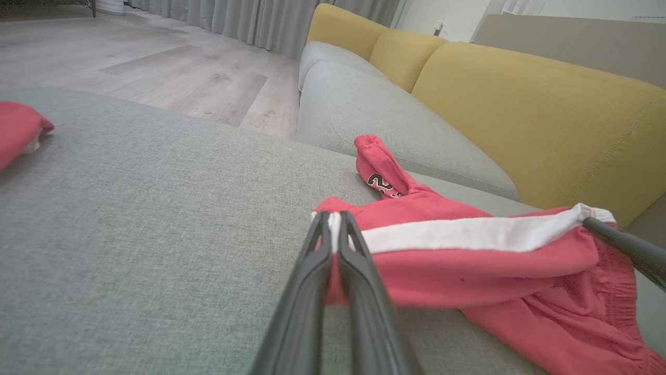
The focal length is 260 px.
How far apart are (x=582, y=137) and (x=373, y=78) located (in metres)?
0.861

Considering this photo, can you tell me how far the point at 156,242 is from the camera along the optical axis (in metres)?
0.150

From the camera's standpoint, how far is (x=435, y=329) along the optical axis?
0.162 m

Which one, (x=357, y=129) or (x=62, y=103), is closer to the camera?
(x=62, y=103)

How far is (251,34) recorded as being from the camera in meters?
3.062

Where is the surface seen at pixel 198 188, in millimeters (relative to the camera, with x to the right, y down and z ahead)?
(-106, -9, 199)

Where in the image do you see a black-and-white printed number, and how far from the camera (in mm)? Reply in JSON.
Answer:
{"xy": [383, 183], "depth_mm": 270}

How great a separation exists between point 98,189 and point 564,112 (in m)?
0.934

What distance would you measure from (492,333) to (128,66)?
1.883 meters

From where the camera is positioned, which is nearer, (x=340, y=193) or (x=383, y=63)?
(x=340, y=193)

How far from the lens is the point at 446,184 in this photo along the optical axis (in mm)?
411

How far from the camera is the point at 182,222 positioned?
0.168 m

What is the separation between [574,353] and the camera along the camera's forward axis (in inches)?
6.32

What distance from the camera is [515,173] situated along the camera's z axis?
739 mm

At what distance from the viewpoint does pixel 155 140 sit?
0.784ft

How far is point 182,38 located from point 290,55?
1.356 meters

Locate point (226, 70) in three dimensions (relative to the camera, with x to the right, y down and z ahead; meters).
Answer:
(-0.788, -0.950, 1.860)

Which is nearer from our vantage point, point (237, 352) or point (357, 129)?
point (237, 352)
